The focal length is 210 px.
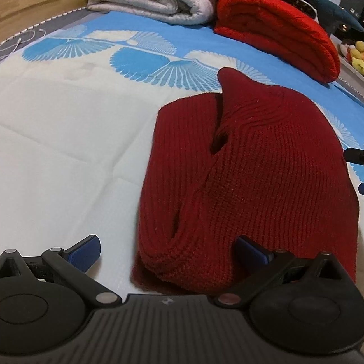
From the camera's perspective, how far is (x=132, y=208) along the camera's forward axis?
0.691 ft

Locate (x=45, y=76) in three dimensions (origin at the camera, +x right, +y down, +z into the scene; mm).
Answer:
(-269, -215, 317)

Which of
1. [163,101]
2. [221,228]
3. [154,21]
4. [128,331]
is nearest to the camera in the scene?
[128,331]

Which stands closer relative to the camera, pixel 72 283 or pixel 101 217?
pixel 72 283

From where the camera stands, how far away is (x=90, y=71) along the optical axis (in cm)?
34.6

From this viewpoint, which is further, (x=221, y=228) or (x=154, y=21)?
(x=154, y=21)

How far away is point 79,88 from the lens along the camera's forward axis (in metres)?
0.31

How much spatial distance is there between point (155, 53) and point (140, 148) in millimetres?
332

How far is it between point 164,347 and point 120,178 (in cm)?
20.4

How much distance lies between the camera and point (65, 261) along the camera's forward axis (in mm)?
80

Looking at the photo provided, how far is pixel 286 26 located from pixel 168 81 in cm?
62.2

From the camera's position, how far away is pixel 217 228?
15.9 cm

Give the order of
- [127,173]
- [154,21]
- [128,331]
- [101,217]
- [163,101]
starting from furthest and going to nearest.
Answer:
[154,21]
[163,101]
[127,173]
[101,217]
[128,331]

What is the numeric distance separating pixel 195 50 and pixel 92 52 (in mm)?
278

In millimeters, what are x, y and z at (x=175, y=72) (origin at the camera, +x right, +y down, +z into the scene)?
(-11, -230, 398)

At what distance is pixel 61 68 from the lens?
0.34 meters

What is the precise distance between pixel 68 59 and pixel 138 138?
31.3 centimetres

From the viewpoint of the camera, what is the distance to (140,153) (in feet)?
0.83

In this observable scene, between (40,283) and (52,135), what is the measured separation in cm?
24.2

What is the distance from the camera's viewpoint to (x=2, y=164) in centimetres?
19.9

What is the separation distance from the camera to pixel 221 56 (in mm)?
523

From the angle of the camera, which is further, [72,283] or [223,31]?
[223,31]

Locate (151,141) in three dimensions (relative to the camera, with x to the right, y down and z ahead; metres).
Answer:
(-0.039, -0.052, 0.268)
